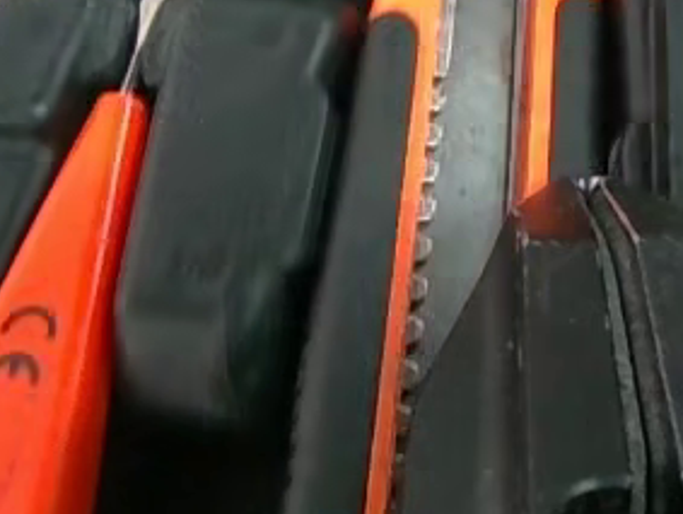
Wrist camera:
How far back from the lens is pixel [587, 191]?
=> Pixel [587, 191] sits about 3.7 inches away.
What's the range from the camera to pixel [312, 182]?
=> Roughly 4.2 inches.
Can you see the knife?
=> yes
